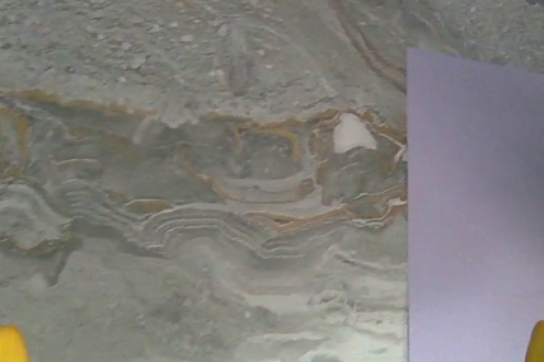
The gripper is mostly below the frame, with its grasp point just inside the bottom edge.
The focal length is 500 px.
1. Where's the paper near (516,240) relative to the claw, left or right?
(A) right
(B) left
A
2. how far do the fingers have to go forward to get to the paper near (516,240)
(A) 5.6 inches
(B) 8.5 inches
A
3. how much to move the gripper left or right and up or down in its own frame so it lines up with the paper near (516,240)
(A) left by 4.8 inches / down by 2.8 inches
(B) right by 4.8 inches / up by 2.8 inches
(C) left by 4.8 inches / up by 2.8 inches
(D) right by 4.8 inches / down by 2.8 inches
D
